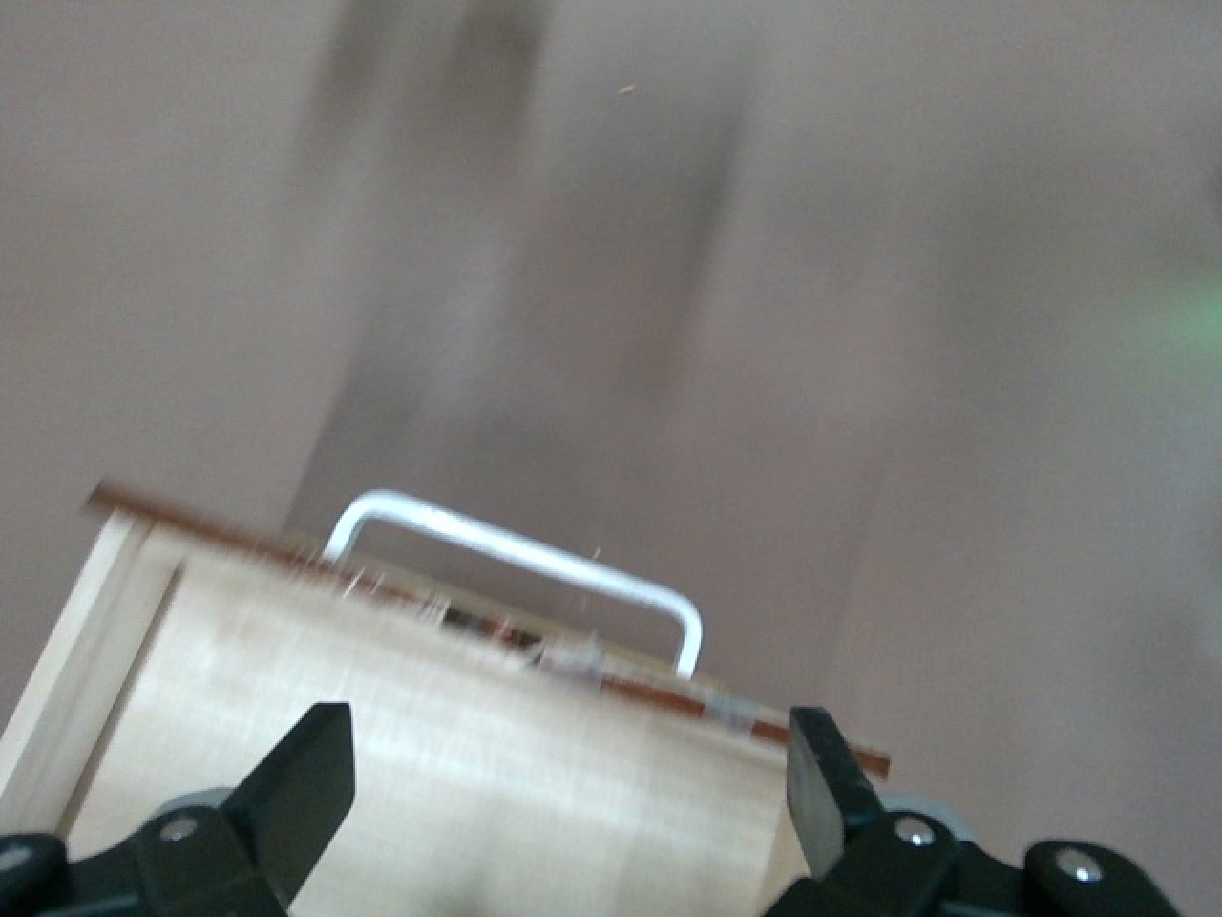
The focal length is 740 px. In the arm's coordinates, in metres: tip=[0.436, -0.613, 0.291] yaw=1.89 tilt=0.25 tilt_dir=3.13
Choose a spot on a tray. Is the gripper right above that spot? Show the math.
Tray: pixel (440, 734)
Spot straight below the gripper: (566, 671)
Gap right in the picture: about -0.058 m
Gap up in the picture: about -0.035 m
Picture right, in the arm's axes = (cos(yaw), sin(yaw)) = (cos(1.89), sin(1.89)) = (-0.314, 0.949)
Picture up, in the arm's axes = (-sin(yaw), cos(yaw)) = (-0.949, -0.314)
Move = gap right * picture right + gap up * picture up = -0.058 * (-0.314, 0.949) + (-0.035) * (-0.949, -0.314) = (0.051, -0.044) m
New position = tip + move = (0.436, -0.613) + (0.051, -0.044) = (0.487, -0.657) m
Distance to move = sqrt(0.051^2 + (-0.044)^2) = 0.067 m
Lined up (within 0.02 m)? 0.067 >= 0.02, so no
